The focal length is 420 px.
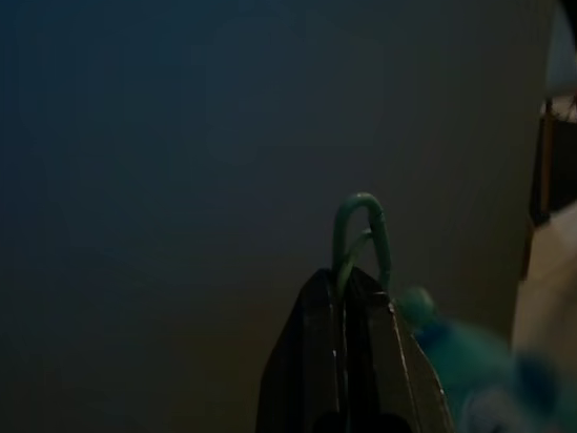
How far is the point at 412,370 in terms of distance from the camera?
2.86 inches

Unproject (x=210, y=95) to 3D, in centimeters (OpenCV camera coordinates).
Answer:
(-5.2, -8.1, 28.7)

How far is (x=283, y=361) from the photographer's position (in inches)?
2.95

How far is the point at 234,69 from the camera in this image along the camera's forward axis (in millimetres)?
288

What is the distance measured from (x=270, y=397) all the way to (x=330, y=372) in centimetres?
1.1

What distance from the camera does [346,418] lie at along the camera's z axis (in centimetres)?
6.7

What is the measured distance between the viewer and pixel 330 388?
0.068m

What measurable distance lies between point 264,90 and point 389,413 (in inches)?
10.61

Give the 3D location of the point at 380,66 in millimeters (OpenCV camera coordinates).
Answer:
(76, -122, 345)

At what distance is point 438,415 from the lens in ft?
0.217

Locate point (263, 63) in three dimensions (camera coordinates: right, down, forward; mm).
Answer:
(-17, -106, 296)

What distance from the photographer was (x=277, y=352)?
3.08 inches

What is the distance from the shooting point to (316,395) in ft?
0.220

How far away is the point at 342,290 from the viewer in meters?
0.098

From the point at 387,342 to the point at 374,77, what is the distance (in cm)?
30.5

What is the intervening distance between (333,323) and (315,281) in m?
0.017
